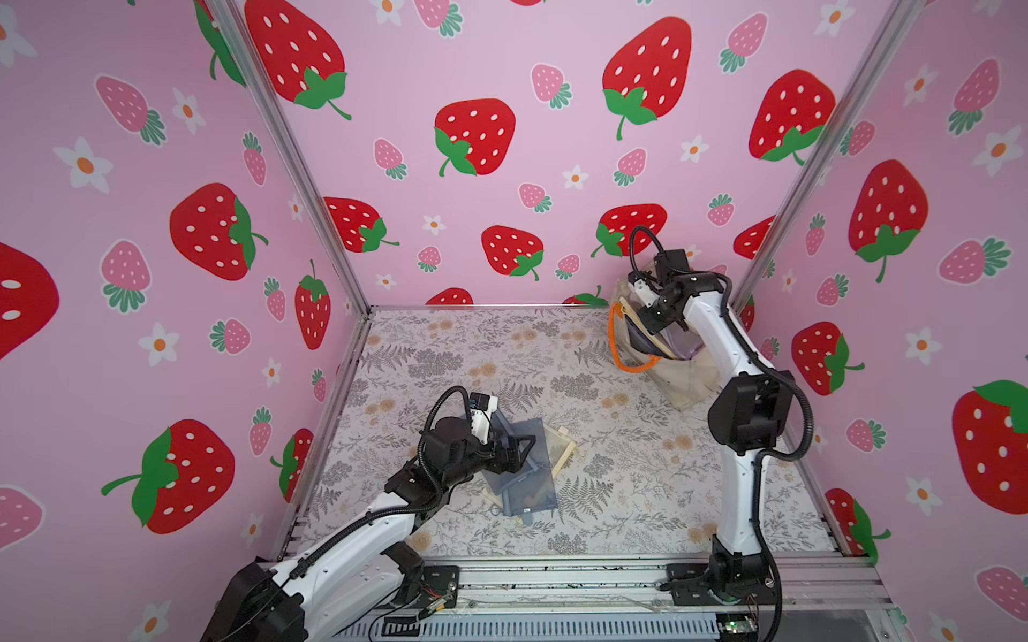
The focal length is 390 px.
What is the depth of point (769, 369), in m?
0.585
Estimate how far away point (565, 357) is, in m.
1.120
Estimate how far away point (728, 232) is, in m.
1.072
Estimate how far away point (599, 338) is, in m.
1.167
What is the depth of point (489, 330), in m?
1.183
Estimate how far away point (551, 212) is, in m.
1.025
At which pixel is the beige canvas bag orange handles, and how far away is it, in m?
(696, 379), 0.913 m
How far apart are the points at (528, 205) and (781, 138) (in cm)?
59.7
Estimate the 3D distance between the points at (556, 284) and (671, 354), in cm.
43.5
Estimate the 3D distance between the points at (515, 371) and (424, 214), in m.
0.485
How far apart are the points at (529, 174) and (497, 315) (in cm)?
43.1
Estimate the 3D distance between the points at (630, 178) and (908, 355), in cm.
65.8
